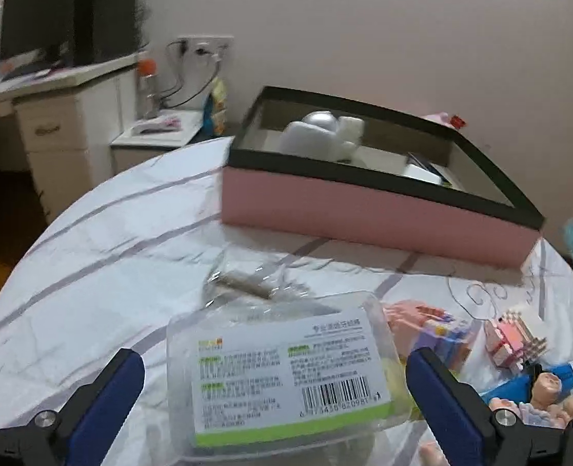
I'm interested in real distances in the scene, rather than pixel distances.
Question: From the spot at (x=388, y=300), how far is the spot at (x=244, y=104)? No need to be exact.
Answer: 49 inches.

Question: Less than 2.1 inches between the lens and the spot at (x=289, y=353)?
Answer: Nope.

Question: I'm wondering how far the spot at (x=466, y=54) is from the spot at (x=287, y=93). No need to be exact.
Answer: 47 inches.

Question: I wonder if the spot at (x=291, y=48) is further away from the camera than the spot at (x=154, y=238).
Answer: Yep.

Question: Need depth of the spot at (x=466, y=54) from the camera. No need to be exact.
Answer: 41 inches.

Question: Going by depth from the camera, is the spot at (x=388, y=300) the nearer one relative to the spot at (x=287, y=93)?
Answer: Yep.

